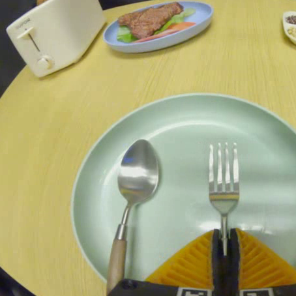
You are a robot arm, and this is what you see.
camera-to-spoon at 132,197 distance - 18.0 cm.
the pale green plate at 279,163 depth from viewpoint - 15.2 cm.
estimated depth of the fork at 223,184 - 16.4 cm.
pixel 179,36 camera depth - 27.5 cm.
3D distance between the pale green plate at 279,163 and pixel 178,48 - 25.9 cm.
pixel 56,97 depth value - 32.6 cm.
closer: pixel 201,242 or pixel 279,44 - Pixel 201,242.
